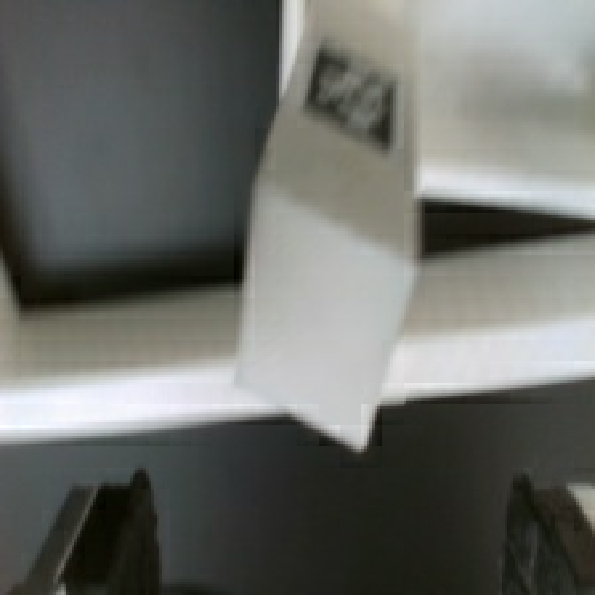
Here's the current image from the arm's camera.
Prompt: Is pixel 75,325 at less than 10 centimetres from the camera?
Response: Nope

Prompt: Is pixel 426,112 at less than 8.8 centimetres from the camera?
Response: Nope

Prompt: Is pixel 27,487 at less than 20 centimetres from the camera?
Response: Nope

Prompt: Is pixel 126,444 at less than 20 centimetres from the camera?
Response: Nope

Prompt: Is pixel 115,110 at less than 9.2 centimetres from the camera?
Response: Nope

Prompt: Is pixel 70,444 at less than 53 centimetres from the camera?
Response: Yep

